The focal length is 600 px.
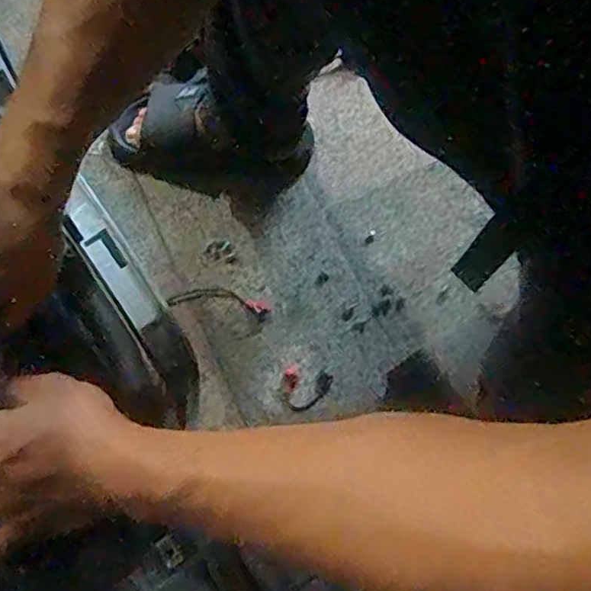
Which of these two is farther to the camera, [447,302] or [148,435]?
[447,302]

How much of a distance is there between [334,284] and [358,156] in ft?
0.591

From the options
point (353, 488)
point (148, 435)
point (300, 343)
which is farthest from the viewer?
point (300, 343)

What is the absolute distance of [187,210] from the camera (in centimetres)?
76.7

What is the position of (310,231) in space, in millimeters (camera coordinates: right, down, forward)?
(18, -81, 775)

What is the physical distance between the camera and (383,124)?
2.695 feet

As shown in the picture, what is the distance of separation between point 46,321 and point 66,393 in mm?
115

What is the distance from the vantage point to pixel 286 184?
78.9 cm

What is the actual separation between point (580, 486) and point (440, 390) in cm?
49.9

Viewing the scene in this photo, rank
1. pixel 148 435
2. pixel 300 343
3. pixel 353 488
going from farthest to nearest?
pixel 300 343, pixel 148 435, pixel 353 488

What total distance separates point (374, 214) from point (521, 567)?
59.6 cm

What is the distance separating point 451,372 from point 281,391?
19.6cm

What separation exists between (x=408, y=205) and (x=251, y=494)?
581 mm

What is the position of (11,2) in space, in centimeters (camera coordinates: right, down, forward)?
(-41.4, -42.8, 83.8)

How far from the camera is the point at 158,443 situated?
0.306 m

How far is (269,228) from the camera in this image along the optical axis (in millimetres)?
772

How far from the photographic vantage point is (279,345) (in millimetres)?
734

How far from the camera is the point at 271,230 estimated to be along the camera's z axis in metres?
0.772

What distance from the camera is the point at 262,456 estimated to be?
29.0cm

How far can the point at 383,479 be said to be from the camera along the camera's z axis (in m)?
0.259

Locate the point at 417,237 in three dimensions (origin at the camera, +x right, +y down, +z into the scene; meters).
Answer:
(0.151, -0.073, 0.782)

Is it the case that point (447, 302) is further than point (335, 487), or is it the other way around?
point (447, 302)
